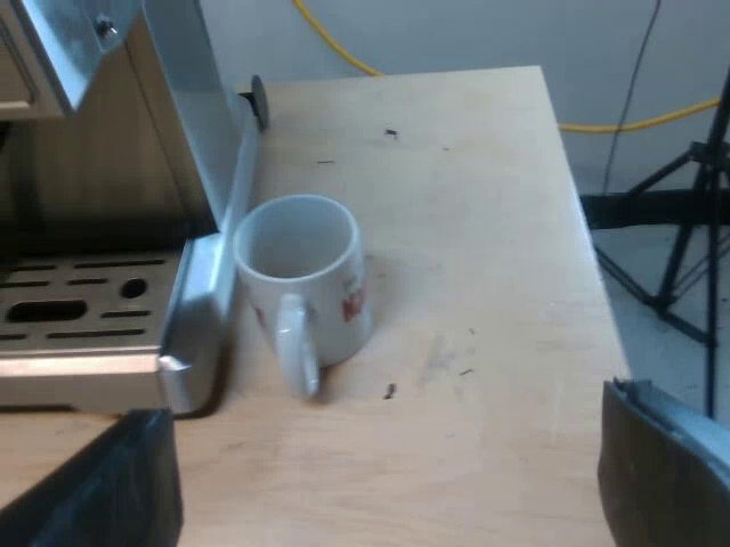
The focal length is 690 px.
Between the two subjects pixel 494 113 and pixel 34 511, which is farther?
pixel 494 113

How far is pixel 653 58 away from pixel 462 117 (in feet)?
2.142

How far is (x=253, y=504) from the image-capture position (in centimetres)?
43.3

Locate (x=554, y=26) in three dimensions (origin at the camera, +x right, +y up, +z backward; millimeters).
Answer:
(295, 428, -1155)

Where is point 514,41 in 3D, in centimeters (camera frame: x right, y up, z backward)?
(23.5, 41.2, -118.0)

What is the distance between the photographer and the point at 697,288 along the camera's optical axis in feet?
4.852

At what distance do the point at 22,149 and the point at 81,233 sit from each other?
76 mm

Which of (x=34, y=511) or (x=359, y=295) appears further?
(x=359, y=295)

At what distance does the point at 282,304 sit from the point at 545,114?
380mm

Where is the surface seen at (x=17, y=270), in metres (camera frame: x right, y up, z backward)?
(-0.257, 0.011, -0.506)

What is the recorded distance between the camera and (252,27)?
1178 millimetres

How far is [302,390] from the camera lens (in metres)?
0.443

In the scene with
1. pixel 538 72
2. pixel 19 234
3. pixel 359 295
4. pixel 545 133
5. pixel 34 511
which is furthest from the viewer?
pixel 538 72

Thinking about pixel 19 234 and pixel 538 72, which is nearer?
pixel 19 234

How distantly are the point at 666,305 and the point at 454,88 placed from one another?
908 mm

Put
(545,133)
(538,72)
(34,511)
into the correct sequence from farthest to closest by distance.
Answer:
(538,72) → (545,133) → (34,511)

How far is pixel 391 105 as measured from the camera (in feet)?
2.333

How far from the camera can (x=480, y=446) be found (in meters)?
0.449

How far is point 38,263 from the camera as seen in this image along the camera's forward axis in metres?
0.508

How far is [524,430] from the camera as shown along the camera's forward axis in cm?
45.4

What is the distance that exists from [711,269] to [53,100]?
3.913 feet

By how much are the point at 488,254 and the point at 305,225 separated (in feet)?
0.521

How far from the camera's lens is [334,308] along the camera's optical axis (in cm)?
45.6
